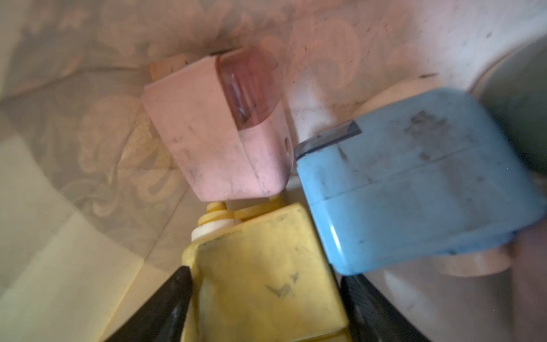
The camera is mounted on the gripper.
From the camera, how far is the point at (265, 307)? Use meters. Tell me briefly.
The range from the camera to the point at (265, 307) is 0.078m.
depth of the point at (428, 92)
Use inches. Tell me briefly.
Along the camera's viewing axis, the point at (428, 92) is 2.8in out.
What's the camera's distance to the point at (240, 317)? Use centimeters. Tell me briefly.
The point at (240, 317) appears at a camera distance of 7.9cm.
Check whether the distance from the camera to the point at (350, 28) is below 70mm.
No.
